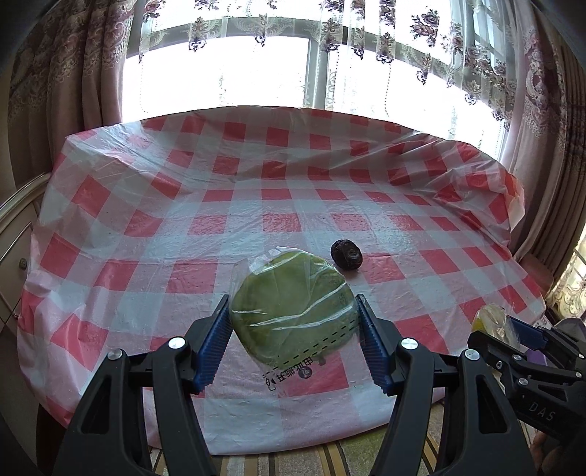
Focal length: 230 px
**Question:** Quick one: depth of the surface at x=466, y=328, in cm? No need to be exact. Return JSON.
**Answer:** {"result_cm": 19}

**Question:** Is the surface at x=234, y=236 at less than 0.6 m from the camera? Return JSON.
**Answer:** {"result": true}

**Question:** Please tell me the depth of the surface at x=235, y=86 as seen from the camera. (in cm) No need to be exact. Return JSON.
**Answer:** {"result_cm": 54}

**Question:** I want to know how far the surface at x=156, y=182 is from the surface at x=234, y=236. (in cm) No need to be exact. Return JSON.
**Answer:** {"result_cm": 21}

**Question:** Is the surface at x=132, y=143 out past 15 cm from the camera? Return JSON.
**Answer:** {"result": true}

